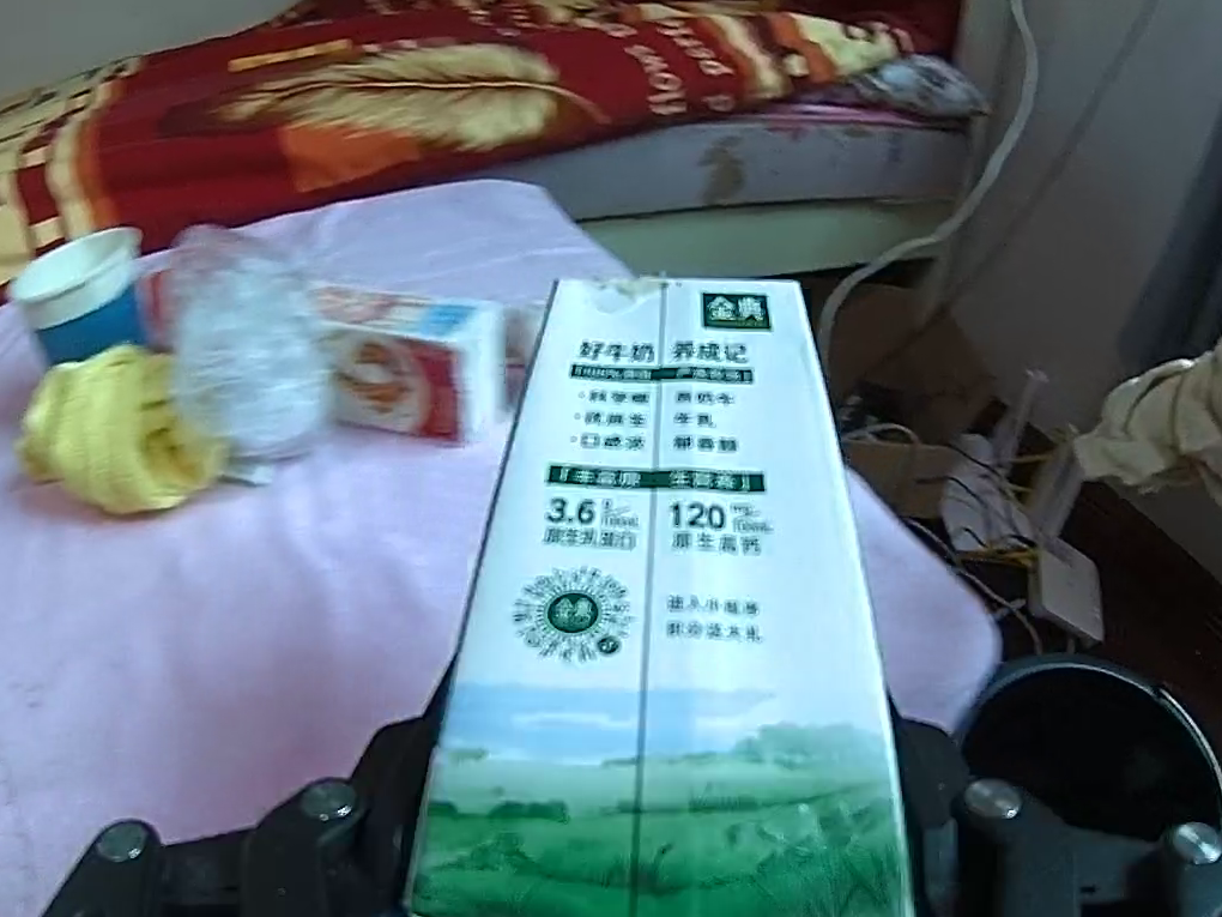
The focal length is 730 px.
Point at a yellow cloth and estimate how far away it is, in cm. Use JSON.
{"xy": [102, 430], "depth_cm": 22.1}
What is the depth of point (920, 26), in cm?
83.3
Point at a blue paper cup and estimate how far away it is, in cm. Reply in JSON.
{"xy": [76, 295], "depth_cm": 23.7}
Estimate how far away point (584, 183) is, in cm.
67.7
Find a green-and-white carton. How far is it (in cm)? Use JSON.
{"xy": [667, 766], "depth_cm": 7.6}
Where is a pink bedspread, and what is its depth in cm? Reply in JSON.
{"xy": [289, 604], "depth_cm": 22.0}
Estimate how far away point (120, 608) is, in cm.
20.8
